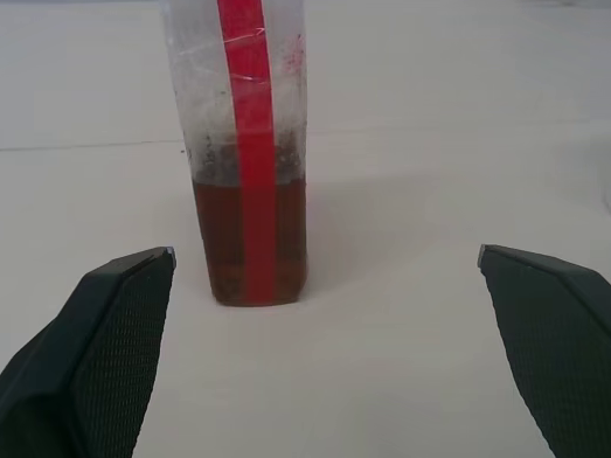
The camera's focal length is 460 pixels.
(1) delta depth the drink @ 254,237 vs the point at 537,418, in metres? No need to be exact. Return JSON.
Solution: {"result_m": 0.09}
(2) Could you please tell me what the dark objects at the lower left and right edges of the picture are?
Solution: They appear to be the fingers of the gripper.
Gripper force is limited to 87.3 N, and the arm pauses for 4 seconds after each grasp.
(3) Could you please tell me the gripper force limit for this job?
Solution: 87.3 N
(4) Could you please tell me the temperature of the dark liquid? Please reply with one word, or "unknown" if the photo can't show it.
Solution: Unknown
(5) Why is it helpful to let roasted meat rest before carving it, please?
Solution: Resting helps the meat keep more of its juices when it is cut.
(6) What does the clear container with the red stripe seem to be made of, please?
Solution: It seems to be made of clear plastic.
